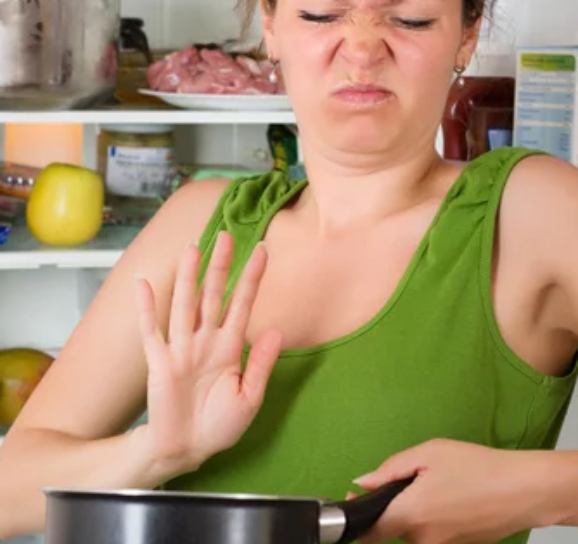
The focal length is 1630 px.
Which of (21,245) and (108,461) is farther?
(21,245)

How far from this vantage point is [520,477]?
0.83 m

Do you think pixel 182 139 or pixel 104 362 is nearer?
pixel 104 362

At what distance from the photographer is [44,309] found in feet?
8.27

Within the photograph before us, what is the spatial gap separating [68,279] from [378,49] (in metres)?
1.59

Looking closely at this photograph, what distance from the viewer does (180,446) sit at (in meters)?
0.90

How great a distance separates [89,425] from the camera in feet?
3.46

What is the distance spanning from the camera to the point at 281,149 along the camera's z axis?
2.43 meters

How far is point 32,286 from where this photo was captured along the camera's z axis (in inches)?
98.9

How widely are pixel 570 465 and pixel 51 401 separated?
37 centimetres

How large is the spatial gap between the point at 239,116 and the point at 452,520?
146cm

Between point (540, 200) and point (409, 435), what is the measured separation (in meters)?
0.16

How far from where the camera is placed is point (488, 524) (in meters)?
0.84

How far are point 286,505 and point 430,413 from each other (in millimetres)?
180

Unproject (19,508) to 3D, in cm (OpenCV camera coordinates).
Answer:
(-17, 15, 102)

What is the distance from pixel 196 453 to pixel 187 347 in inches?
2.5

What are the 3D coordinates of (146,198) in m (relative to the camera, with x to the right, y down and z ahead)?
(-0.21, -0.11, 2.44)

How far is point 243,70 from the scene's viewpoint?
227cm

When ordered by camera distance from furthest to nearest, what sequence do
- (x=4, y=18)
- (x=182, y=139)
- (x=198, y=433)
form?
(x=182, y=139) > (x=4, y=18) > (x=198, y=433)

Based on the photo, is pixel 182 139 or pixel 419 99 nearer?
pixel 419 99

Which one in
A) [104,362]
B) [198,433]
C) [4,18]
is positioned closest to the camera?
[198,433]

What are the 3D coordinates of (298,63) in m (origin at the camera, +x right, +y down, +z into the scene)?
(0.01, -0.13, 1.02)

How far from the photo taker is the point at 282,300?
3.43 feet
